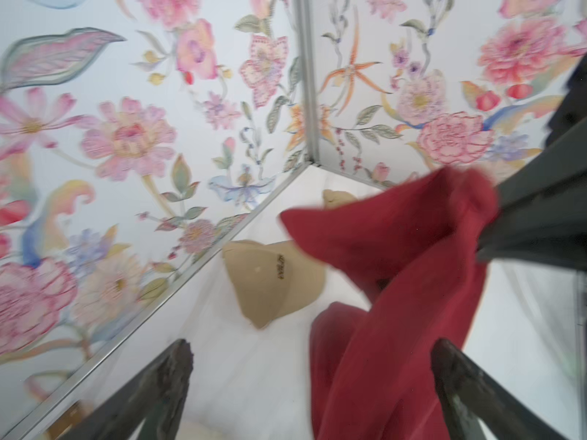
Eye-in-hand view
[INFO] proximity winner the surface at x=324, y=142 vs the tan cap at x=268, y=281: tan cap at x=268, y=281
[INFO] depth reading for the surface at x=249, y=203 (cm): 75.7
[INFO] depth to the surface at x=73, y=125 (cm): 39.2
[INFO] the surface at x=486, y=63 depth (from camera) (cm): 46.4
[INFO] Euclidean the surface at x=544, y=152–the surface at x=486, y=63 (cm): 55.5
